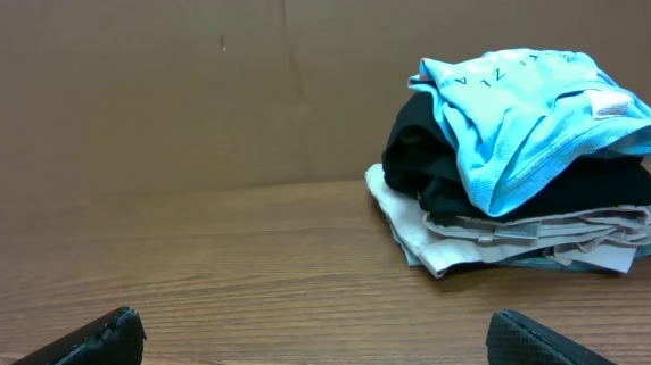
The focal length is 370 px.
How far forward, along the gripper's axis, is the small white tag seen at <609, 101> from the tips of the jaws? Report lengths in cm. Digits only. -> 22.3
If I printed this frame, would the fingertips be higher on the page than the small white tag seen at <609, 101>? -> no
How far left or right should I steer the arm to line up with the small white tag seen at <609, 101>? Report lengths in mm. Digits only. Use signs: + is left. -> -232
